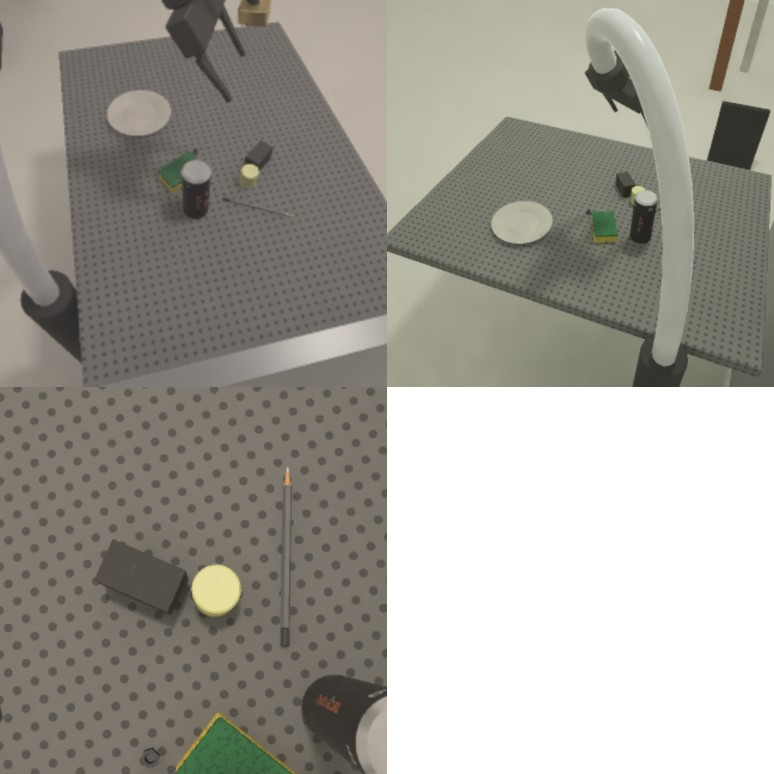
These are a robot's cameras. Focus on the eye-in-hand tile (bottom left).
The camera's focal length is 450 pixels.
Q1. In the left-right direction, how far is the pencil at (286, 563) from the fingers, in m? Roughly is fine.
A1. I'd say 0.07 metres right.

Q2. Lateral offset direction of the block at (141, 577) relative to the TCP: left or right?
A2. Easy: left.

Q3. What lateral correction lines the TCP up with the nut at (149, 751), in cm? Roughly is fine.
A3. My estimate is 4 centimetres left.

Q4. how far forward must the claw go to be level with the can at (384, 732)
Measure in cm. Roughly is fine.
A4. I'd say 10 centimetres.

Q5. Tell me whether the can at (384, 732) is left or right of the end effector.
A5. Right!

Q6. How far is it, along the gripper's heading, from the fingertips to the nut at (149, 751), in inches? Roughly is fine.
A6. 7 inches in the pointing direction.

